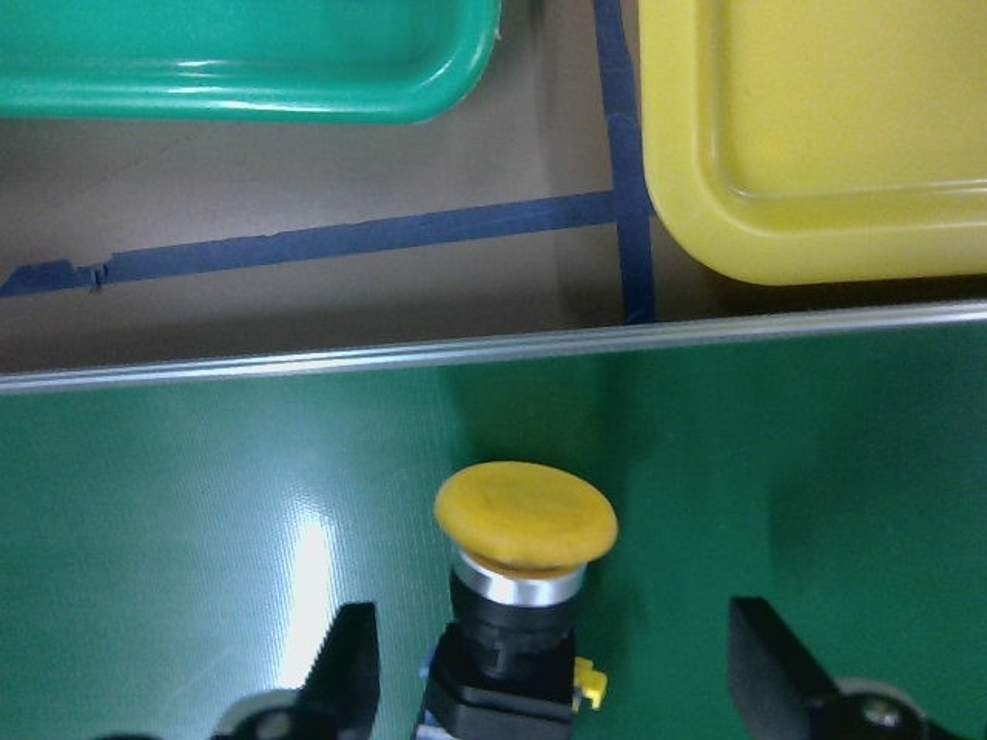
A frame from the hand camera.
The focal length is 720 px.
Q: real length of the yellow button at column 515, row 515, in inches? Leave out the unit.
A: 1.6
